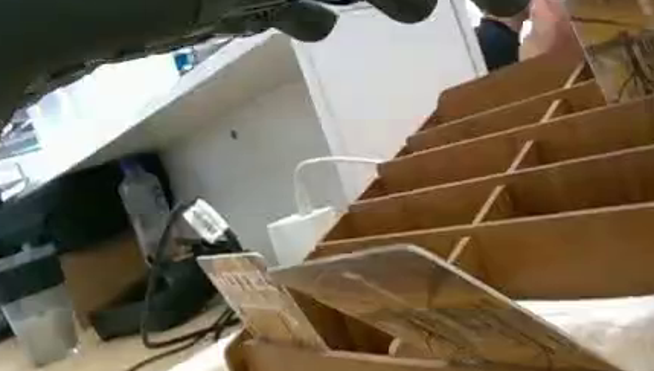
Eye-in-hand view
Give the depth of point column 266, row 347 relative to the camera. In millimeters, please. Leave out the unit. 238
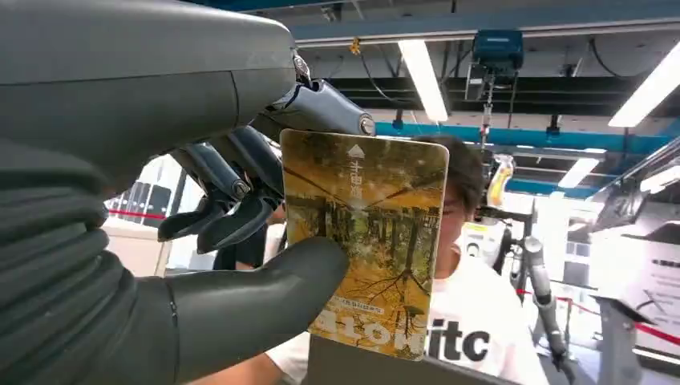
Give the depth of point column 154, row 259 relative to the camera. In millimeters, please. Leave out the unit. 614
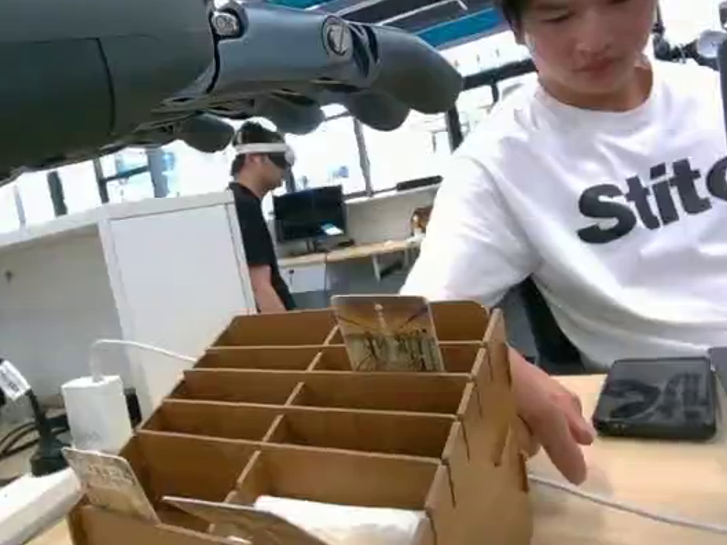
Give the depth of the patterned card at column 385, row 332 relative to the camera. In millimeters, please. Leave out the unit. 306
